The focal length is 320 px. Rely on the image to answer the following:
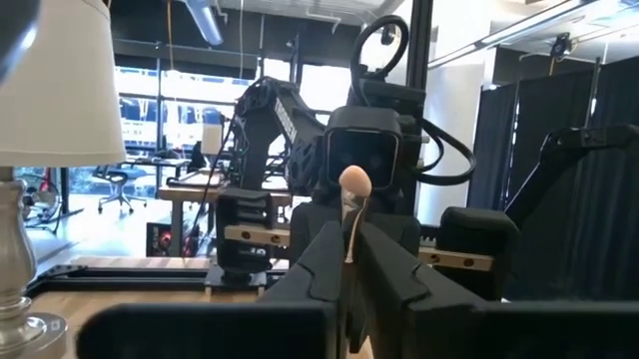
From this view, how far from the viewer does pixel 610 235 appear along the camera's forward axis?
1.85 m

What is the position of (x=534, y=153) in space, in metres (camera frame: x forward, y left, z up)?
(2.284, -1.517, 0.211)

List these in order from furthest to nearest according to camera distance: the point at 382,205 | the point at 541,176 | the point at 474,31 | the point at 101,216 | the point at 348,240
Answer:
the point at 101,216
the point at 474,31
the point at 541,176
the point at 382,205
the point at 348,240

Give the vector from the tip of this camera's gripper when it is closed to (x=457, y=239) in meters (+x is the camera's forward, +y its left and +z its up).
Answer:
(0.087, -0.073, -0.016)

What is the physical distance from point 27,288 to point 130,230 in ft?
10.27

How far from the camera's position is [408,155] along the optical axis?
23.2cm

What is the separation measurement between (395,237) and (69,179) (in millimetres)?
4792

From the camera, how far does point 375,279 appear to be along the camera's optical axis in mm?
78

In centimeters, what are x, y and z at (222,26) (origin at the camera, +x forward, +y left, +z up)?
(397.0, 122.8, 193.1)

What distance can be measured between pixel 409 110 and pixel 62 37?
38.5cm

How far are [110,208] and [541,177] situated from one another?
4.44m

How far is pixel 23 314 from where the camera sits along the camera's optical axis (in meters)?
0.42

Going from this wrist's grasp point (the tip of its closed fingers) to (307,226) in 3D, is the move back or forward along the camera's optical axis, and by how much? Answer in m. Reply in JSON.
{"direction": "forward", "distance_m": 0.078}

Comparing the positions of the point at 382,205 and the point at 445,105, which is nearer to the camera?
the point at 382,205

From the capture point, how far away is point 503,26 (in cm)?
326.3

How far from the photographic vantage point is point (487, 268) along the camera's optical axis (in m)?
0.19

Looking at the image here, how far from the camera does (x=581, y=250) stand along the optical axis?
1987mm

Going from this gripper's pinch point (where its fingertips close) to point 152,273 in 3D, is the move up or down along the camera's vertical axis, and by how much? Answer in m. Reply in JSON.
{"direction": "down", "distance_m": 0.175}

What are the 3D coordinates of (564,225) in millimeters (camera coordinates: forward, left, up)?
(2098, -1594, -284)

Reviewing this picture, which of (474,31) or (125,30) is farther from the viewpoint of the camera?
(125,30)

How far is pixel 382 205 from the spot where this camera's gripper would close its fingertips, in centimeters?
11.0

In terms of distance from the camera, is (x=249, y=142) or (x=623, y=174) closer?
(x=249, y=142)

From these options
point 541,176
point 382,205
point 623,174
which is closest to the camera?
point 382,205

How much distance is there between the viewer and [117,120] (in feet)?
1.39

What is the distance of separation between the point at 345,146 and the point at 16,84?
1.156ft

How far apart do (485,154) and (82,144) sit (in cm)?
288.6

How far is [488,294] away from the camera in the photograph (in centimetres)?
19.8
